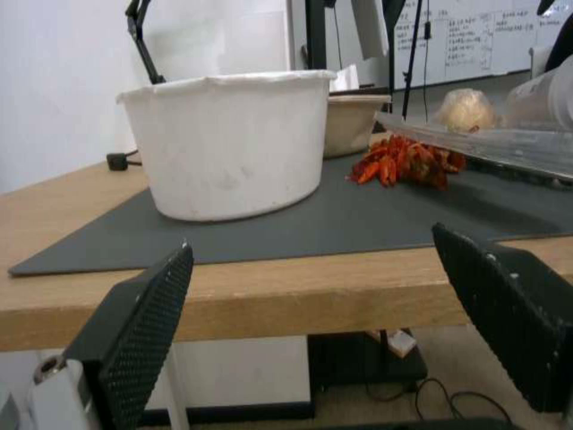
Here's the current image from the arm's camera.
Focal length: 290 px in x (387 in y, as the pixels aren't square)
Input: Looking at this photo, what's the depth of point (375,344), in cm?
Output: approximately 118.2cm
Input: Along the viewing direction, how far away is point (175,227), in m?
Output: approximately 0.264m
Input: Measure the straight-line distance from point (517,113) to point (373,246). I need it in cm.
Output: approximately 47.6cm
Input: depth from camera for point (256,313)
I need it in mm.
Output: approximately 164mm
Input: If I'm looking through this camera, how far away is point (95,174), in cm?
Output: approximately 58.7cm
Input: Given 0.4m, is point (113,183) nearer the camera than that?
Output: no
